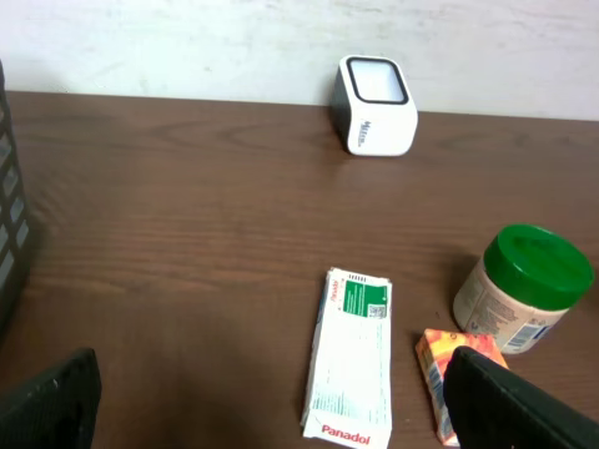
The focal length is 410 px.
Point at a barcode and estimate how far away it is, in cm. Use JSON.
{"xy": [376, 311], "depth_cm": 31.0}
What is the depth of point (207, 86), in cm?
58.8
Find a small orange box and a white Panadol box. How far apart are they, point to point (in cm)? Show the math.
Small orange box: at (439, 342), depth ≈ 28.7 cm
White Panadol box: at (348, 397), depth ≈ 25.6 cm
Offset in the image plane ≈ 7.5 cm
Depth offset = 28.7 - 25.6 = 3.1 cm
Total distance = √(offset in the image plane² + depth offset²) = √(7.5² + 3.1²) = 8.1 cm
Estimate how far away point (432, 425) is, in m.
0.271
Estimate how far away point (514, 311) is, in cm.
28.2
